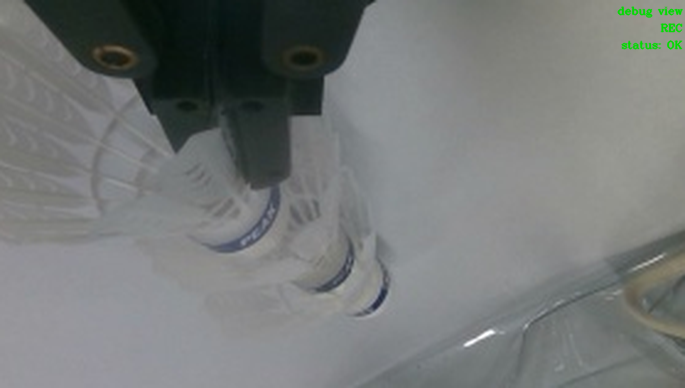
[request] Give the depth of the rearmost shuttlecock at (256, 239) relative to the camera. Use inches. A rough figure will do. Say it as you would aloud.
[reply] five inches
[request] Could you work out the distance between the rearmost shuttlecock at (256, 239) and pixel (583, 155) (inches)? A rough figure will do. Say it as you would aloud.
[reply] six inches
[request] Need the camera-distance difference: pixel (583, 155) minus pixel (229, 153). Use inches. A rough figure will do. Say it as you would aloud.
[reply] five inches
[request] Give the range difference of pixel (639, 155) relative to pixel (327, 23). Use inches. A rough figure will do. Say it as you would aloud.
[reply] six inches
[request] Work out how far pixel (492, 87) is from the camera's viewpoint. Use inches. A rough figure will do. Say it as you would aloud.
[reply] seven inches
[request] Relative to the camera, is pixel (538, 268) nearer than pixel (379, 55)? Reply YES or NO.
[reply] NO
